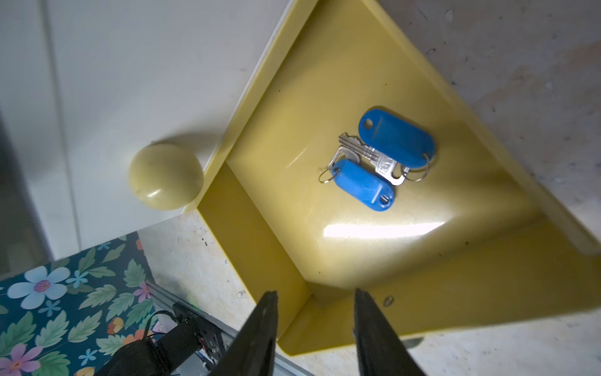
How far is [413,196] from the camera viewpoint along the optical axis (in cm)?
14.0

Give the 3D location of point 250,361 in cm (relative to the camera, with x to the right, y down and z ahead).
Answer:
(-1.7, 4.9, 6.2)

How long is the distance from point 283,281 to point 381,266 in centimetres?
9.6

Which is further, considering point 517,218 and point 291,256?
point 291,256

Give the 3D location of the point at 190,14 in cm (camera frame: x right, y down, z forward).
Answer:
(-3.6, -4.7, 6.2)

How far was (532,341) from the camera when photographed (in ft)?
0.404

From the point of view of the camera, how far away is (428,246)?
0.142 metres

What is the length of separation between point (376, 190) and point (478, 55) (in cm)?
8.6

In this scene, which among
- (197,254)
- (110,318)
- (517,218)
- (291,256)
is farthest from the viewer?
(110,318)

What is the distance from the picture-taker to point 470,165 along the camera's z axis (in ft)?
0.389

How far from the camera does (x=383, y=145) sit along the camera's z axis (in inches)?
5.30

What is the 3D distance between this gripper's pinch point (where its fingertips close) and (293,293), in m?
0.125

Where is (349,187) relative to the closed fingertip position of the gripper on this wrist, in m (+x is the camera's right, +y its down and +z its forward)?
(0.029, -0.048, 0.060)

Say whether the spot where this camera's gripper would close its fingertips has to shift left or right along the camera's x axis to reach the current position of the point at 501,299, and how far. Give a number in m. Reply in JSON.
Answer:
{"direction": "right", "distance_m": 0.083}

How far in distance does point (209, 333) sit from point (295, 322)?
0.323 metres

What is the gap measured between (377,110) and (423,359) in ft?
0.604

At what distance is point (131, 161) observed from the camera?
3.71 inches

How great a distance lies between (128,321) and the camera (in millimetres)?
637

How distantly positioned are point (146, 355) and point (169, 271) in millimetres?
160

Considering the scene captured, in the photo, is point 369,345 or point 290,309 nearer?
point 369,345

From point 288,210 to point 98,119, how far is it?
0.153 metres

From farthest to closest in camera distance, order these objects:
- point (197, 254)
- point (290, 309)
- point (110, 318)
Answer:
point (110, 318) > point (197, 254) > point (290, 309)

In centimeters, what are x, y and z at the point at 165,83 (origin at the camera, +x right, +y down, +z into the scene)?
(-5.1, -3.3, 7.4)

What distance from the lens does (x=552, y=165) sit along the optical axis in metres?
0.101

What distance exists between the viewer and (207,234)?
13.24 inches

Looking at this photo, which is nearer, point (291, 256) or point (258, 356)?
point (258, 356)

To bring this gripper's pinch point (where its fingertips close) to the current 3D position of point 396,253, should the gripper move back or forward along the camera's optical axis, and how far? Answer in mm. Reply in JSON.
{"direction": "forward", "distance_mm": 62}
